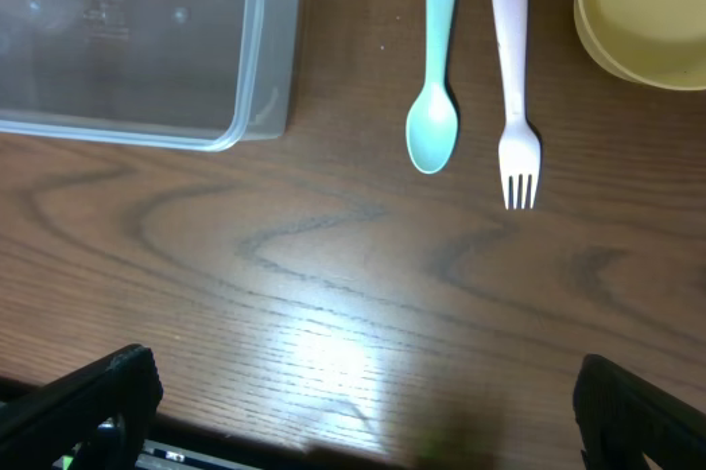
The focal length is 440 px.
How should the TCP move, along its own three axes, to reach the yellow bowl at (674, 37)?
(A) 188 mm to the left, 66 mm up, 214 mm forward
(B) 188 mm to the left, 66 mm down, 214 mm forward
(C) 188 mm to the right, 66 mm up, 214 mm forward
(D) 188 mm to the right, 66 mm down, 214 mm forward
C
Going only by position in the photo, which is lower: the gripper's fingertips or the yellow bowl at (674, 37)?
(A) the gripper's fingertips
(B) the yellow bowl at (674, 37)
A
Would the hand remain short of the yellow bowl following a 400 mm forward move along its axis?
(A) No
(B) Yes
A
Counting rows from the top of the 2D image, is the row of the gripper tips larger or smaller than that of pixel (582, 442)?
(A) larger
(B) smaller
B
